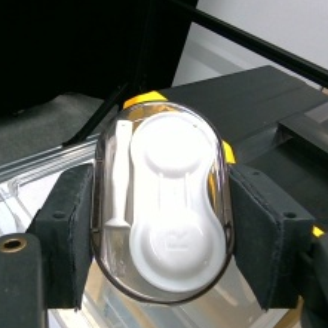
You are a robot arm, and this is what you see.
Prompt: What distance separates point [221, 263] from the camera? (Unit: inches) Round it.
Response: 4

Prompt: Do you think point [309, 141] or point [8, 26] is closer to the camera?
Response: point [309, 141]

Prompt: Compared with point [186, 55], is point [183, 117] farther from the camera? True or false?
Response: False.

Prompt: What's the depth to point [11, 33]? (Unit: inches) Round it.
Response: 50

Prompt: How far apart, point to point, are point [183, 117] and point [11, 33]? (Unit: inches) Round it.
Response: 56

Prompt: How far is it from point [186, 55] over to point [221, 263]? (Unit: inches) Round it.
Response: 65

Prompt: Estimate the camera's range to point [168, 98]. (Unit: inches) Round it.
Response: 7

